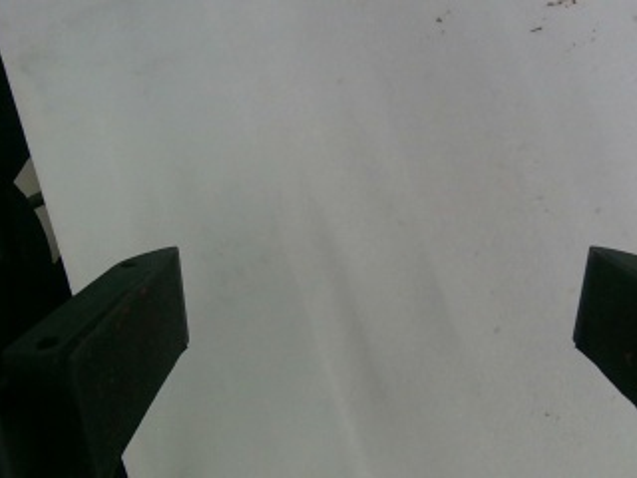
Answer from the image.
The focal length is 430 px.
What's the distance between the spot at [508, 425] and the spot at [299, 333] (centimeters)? ~9.3 cm
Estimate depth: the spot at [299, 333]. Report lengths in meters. ~0.181 m
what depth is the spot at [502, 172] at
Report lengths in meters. ~0.176 m
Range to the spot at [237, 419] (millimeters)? ~181 mm
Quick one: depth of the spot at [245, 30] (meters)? ~0.190 m
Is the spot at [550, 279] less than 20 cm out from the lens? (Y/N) Y
